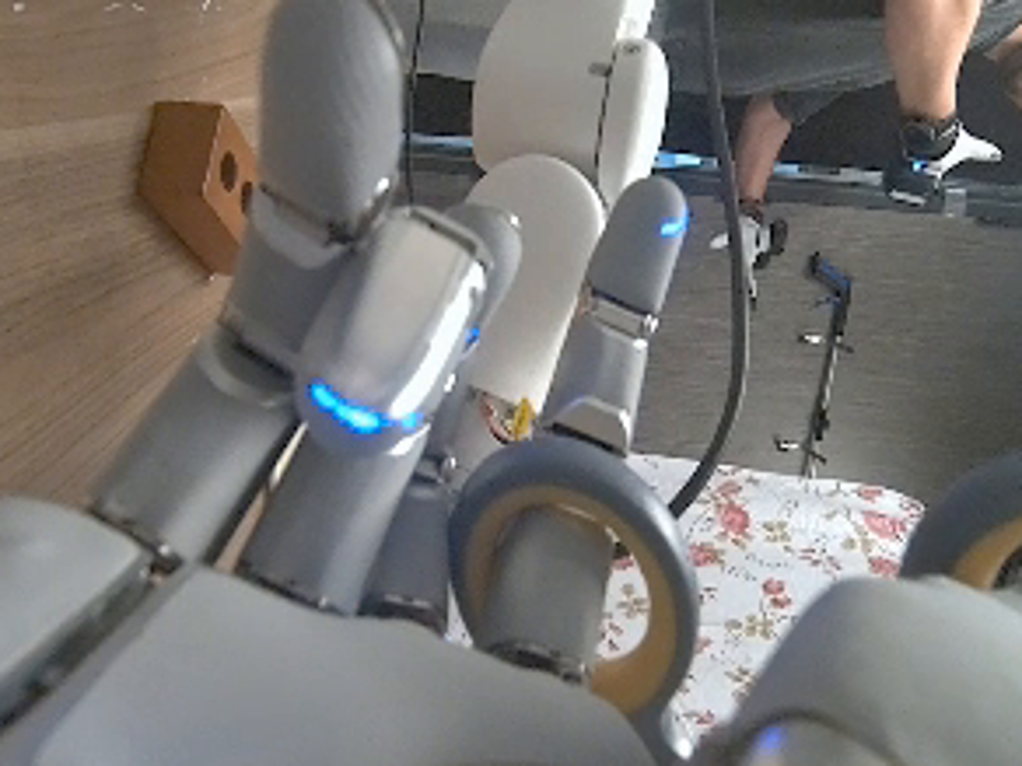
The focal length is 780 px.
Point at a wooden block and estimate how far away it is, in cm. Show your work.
Pixel: (204, 176)
Edge pixels: (182, 249), (205, 104)
Span in pixels = √((205 - 182)² + (249 - 104)²) = 147 px
True span ≈ 8.0 cm
Distance from the camera = focal length × true span / span in pixels = 780 × 8.0 / 147 = 42.4 cm
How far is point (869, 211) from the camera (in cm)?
195.5
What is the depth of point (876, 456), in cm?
217.5
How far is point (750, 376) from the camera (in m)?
2.126
